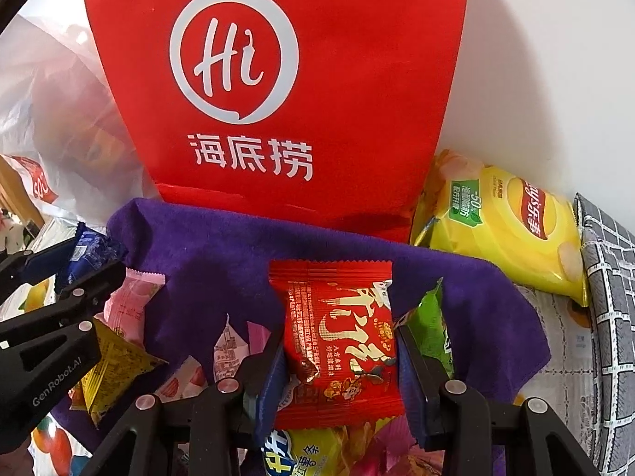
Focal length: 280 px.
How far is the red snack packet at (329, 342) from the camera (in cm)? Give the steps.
Actual size ≈ 4.1 cm
Edges: (284, 344), (394, 340)
Size in the image = √((394 − 284)² + (344 − 340)²) = 110 px
Distance from the camera = focal length × actual size ÷ size in the image = 280 × 4.1 ÷ 110 = 10.4 cm
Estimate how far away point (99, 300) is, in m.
0.114
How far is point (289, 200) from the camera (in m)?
0.186
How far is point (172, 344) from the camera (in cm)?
17.7
